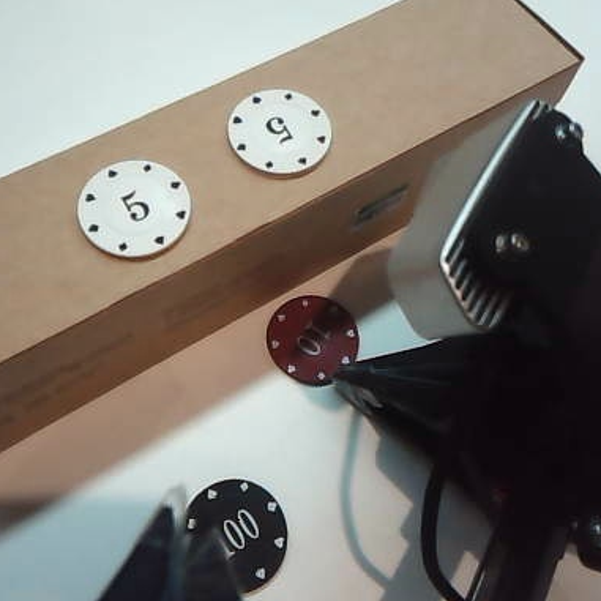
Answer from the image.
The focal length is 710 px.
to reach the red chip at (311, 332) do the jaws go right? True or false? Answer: True
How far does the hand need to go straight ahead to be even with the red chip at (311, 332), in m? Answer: 0.181
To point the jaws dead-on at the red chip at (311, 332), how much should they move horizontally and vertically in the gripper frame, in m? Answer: right by 0.033, down by 0.095
